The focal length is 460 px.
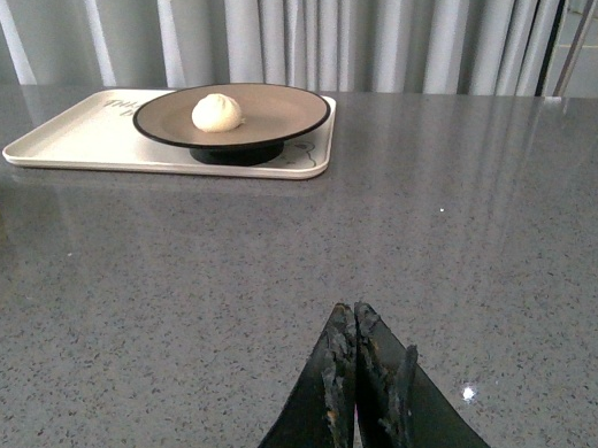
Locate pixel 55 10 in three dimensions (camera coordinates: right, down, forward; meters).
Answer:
(-0.419, -0.368, 0.776)

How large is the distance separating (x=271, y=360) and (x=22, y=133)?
533mm

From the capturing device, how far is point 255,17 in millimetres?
720

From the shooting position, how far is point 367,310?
0.094 metres

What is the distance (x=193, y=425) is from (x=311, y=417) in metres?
0.206

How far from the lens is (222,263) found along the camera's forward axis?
36.7cm

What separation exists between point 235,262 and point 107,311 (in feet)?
0.328

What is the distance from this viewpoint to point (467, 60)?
0.756m

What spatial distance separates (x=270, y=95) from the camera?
0.609m

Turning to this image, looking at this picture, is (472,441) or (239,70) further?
(239,70)

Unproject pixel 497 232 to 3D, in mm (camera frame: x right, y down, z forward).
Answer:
(175, 7, 401)

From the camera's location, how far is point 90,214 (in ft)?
1.425

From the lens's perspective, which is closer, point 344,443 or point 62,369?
point 344,443

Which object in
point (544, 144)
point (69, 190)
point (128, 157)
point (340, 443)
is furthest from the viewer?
point (544, 144)

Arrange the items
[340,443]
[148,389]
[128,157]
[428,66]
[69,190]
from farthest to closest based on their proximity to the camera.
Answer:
[428,66]
[128,157]
[69,190]
[148,389]
[340,443]

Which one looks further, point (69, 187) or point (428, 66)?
point (428, 66)

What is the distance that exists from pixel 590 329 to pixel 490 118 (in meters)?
0.424

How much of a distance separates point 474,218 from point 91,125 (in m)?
0.509

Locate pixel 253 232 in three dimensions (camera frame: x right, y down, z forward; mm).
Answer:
(-40, 7, 406)

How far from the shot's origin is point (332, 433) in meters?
0.064

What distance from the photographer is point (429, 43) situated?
0.736 meters

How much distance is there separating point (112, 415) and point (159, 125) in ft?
1.120

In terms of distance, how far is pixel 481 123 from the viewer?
0.636 meters
